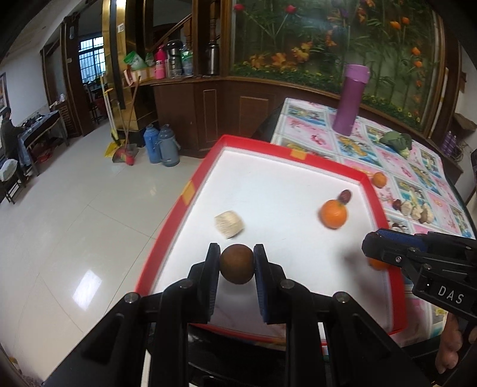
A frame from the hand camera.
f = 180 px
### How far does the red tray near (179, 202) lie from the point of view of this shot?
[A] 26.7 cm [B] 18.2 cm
[B]

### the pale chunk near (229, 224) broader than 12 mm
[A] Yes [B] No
[A]

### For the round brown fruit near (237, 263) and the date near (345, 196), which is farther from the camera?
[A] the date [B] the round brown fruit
[A]

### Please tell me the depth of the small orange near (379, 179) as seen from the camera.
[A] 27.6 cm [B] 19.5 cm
[A]

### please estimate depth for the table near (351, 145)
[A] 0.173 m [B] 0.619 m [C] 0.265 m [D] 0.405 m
[D]

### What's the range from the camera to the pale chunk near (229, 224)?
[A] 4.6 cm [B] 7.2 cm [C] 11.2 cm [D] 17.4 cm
[D]

